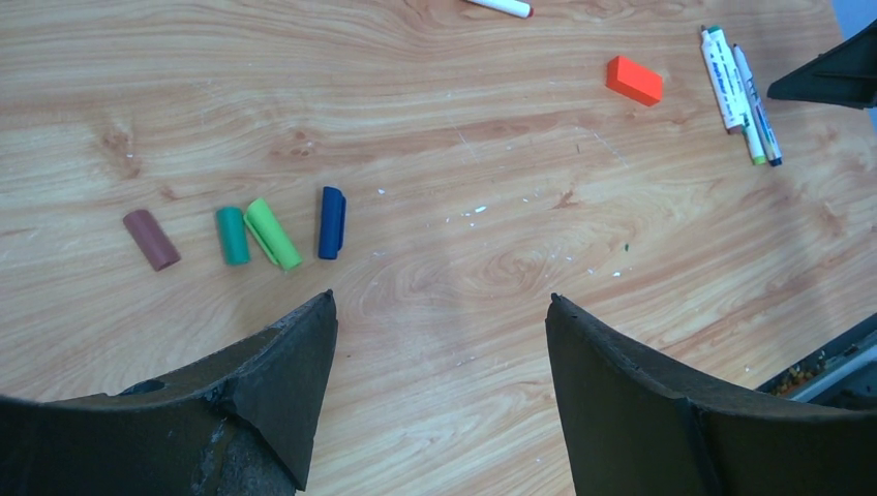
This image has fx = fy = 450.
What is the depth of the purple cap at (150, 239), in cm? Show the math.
Real size ~ 3.1 cm
Endpoints: (132, 212), (169, 265)
Apparent size = sqrt((169 - 132)**2 + (265 - 212)**2) = 65 px
Depth = focal length * real size / apparent size = 450 * 3.1 / 65 = 21.5 cm
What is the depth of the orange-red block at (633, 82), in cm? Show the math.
Real size ~ 2.9 cm
Endpoints: (627, 96), (642, 66)
Apparent size = sqrt((642 - 627)**2 + (96 - 66)**2) = 34 px
Depth = focal length * real size / apparent size = 450 * 2.9 / 34 = 38.4 cm
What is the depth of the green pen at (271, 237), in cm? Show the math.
Real size ~ 4.0 cm
Endpoints: (250, 204), (291, 268)
Apparent size = sqrt((291 - 250)**2 + (268 - 204)**2) = 76 px
Depth = focal length * real size / apparent size = 450 * 4.0 / 76 = 23.7 cm
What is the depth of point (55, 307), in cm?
20.9
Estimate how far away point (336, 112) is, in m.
0.279
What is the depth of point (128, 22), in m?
0.240
